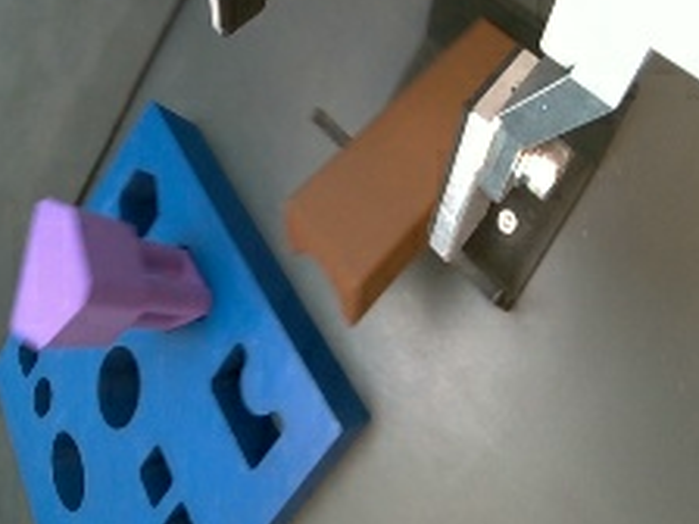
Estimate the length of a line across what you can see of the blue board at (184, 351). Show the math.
Real size ~ 24.6 cm
Endpoints: (16, 453), (292, 287)
Size in pixels = sqrt((292 - 16)**2 + (453 - 287)**2) = 322 px
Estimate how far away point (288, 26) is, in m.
0.382
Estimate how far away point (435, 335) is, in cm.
30.0
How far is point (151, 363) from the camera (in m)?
0.335
